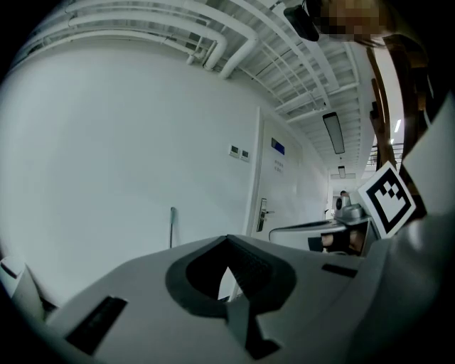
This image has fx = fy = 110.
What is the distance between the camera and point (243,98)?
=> 0.967 m
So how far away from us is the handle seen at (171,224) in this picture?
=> 0.596 m
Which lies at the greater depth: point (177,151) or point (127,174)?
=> Point (177,151)
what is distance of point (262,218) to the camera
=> 1.030 m
